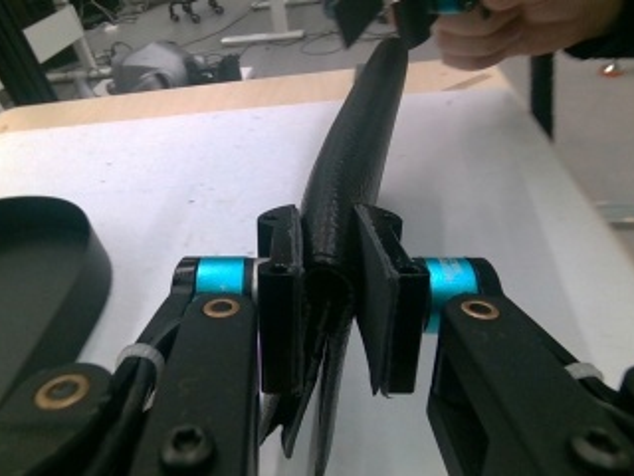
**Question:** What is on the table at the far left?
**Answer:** It is a black tray-like object with a rounded corner.

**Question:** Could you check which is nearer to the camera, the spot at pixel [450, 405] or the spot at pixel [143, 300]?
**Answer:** the spot at pixel [450, 405]

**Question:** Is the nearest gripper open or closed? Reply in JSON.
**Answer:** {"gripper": "closed"}

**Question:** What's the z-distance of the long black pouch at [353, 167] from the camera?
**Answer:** about 12.8 cm

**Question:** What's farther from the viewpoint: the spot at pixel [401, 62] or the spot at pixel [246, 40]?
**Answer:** the spot at pixel [246, 40]

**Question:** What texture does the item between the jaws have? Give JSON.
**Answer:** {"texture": "grained, leather-like"}

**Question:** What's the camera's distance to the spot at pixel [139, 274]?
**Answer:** about 24.9 cm

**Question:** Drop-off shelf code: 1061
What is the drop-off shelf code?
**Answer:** Shelf code 1061

